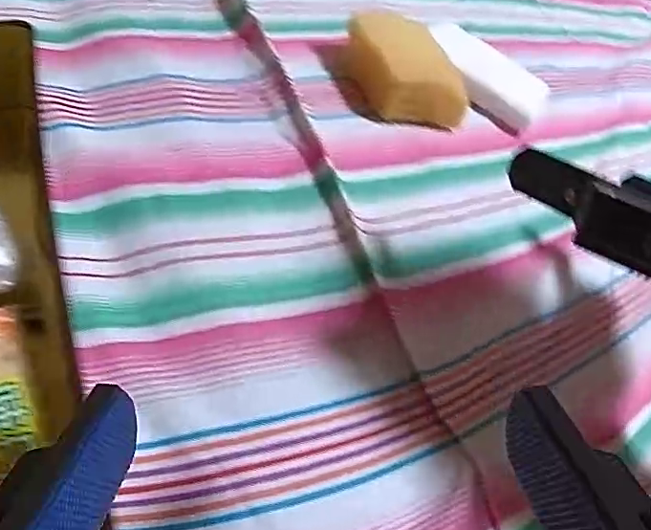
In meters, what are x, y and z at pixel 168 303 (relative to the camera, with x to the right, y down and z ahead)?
(-0.060, 0.015, 0.222)

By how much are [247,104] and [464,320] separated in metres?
0.153

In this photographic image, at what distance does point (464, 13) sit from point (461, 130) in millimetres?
158

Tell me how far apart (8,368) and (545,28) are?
1.668ft

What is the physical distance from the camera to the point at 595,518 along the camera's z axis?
0.257ft

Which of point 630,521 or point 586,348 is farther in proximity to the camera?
point 586,348

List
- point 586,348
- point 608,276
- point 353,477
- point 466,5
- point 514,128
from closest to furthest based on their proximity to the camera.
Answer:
point 353,477 → point 586,348 → point 608,276 → point 514,128 → point 466,5

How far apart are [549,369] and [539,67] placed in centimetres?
28.2

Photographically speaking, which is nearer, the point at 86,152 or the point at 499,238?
the point at 86,152

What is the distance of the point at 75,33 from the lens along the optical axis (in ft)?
0.961

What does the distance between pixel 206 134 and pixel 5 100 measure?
0.324 ft

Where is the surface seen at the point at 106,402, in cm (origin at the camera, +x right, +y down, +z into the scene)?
(-4.2, 2.7, 10.6)

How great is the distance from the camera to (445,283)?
0.272 m

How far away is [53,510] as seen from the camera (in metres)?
0.079

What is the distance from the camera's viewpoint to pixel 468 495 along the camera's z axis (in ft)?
0.699

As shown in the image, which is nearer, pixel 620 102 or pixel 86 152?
pixel 86 152

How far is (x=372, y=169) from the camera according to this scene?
30.1cm

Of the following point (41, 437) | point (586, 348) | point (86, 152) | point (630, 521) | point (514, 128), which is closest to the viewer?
point (630, 521)

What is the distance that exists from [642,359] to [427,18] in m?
0.289

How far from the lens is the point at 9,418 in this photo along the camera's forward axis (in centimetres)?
15.5

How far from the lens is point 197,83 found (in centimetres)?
29.0

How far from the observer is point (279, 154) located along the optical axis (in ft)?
0.918

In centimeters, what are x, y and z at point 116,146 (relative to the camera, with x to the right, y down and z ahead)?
(-9.6, -5.3, 25.3)
